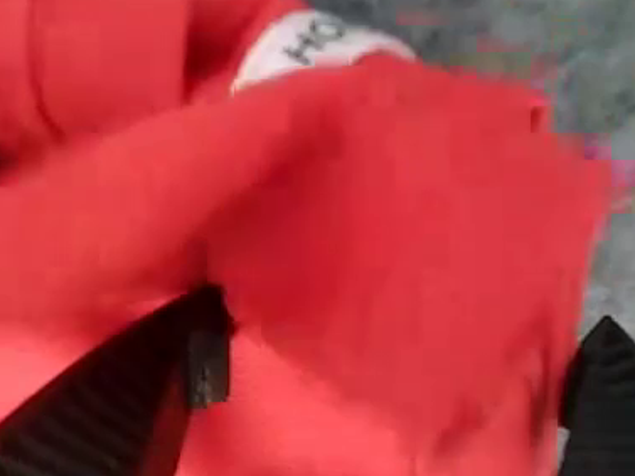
distance pixel (617, 0) to pixel (526, 89) (centimetres)	1.5
distance pixel (519, 42) to pixel (425, 46) (centimetres)	1.2
distance pixel (413, 4) to pixel (275, 0) (centimetres)	1.8
pixel (413, 4) distance from lens (centimetres)	9.4
